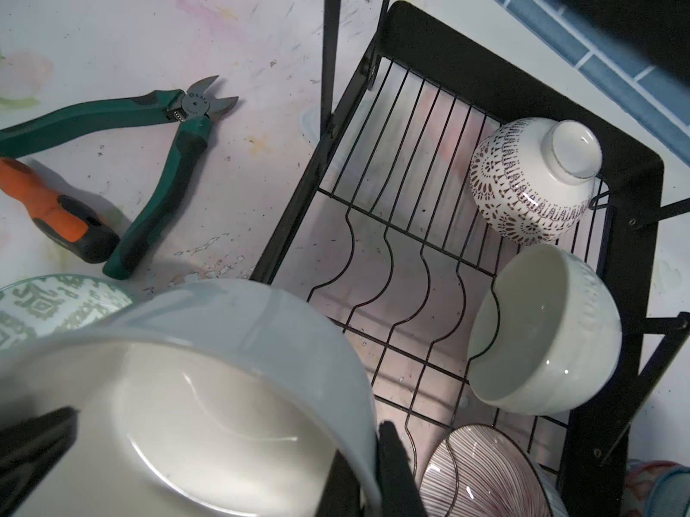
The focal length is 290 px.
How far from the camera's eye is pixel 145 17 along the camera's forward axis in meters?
0.293

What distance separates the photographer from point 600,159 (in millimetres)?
217

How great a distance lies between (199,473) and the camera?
11.7 centimetres

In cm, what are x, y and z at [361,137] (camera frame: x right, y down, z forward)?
(1.8, -11.1, 29.2)

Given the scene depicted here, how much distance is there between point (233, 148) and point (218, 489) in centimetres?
24.3

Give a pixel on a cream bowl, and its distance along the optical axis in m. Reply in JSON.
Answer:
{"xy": [550, 326], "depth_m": 0.154}

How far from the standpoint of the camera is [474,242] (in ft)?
0.917

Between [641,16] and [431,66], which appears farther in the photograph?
[641,16]

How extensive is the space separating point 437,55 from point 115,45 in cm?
28.9

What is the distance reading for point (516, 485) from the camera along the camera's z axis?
181 millimetres

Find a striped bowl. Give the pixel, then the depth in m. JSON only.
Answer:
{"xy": [482, 474], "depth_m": 0.205}

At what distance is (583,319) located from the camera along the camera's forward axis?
0.147 metres

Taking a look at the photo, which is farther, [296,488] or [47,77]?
[47,77]

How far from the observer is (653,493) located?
0.583ft

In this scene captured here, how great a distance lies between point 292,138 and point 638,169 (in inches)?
12.96

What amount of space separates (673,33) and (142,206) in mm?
563

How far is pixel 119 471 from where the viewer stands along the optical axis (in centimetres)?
10.9

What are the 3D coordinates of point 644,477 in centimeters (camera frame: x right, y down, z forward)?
(21.9, 14.9, 19.0)

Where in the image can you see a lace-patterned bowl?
[527, 197]

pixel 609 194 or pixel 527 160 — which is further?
pixel 609 194
